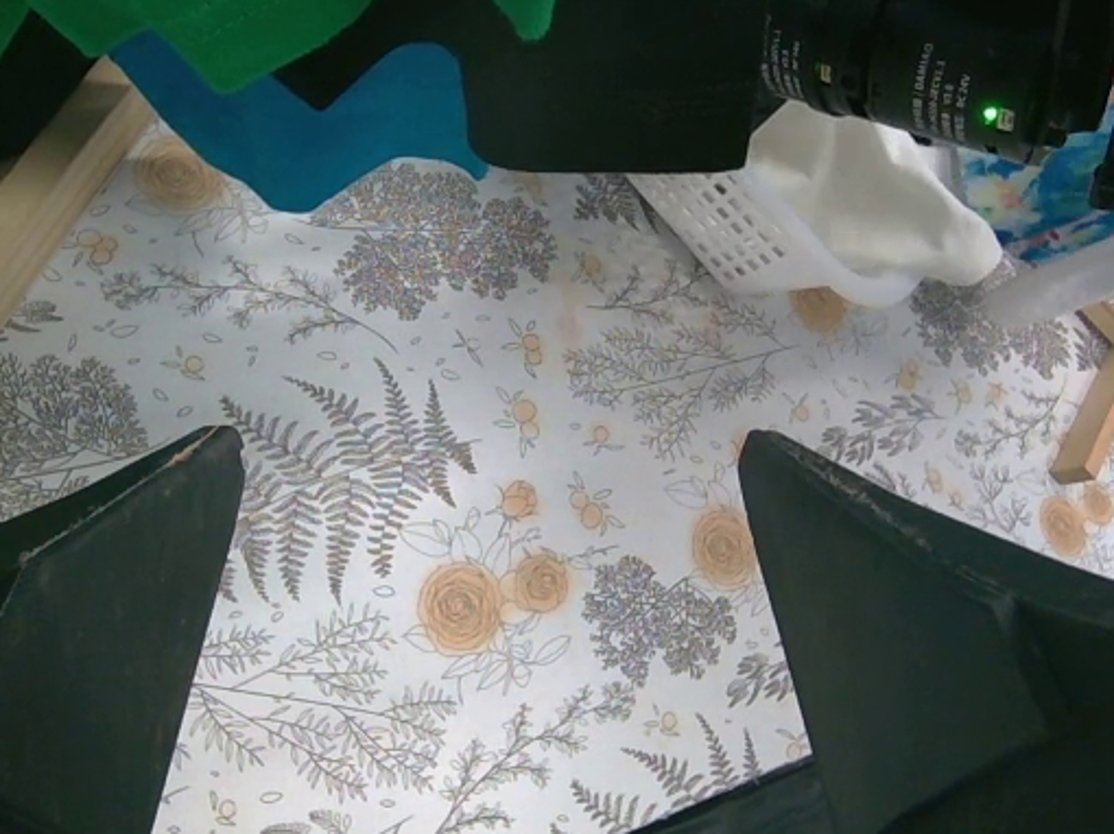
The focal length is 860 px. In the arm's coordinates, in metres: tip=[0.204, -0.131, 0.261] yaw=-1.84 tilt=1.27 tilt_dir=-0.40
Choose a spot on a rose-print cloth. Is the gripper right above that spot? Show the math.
Rose-print cloth: at (494, 642)
Going straight down, the gripper lands at: (268, 581)
Error right in the image: about 0.102 m
Error up in the image: about -0.023 m
Image right, in the arm's axes = (cos(yaw), sin(yaw)) = (cos(-1.84), sin(-1.84)) = (-0.266, -0.964)
Image up, in the arm's axes = (-sin(yaw), cos(yaw)) = (0.964, -0.266)
Move = error right * image right + error up * image up = 0.102 * (-0.266, -0.964) + (-0.023) * (0.964, -0.266) = (-0.049, -0.092) m
Target = tip + move = (0.204, -0.131) + (-0.049, -0.092) = (0.155, -0.223) m
Distance to move = sqrt((-0.049)^2 + (-0.092)^2) = 0.104 m
Lined up (within 0.02 m)? 0.104 >= 0.02, so no
